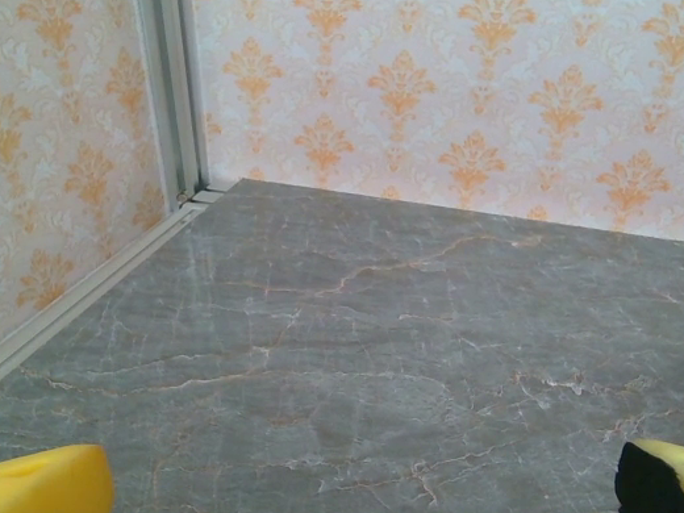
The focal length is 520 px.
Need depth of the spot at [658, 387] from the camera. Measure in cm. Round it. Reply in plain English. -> Around 28 cm.
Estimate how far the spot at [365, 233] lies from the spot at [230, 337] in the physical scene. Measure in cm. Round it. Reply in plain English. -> About 16 cm, straight-line.
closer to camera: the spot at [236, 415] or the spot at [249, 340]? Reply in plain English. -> The spot at [236, 415] is nearer.
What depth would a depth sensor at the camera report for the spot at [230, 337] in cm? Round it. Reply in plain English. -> 31 cm from the camera.
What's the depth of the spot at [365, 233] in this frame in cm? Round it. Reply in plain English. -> Depth: 43 cm.
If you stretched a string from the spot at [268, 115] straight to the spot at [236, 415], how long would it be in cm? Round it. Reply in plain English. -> Straight line: 34 cm.
